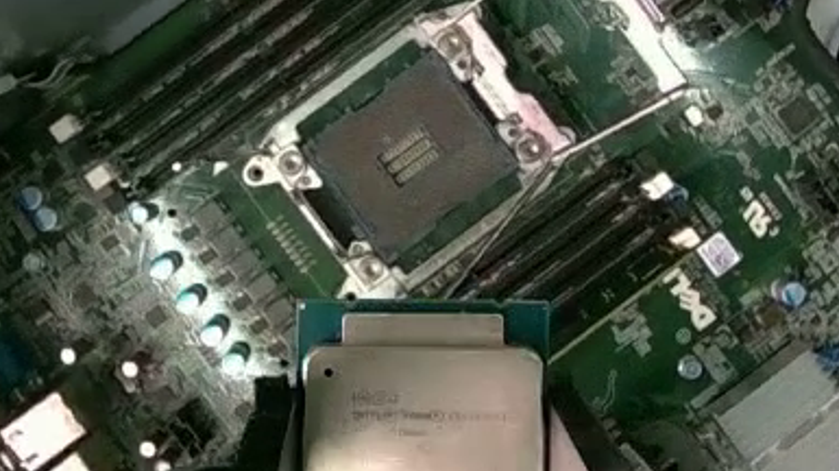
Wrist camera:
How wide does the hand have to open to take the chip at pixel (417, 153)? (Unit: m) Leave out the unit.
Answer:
0.066
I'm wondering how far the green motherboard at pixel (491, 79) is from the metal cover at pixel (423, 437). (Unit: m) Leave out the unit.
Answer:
0.168
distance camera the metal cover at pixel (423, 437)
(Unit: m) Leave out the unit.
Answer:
0.147
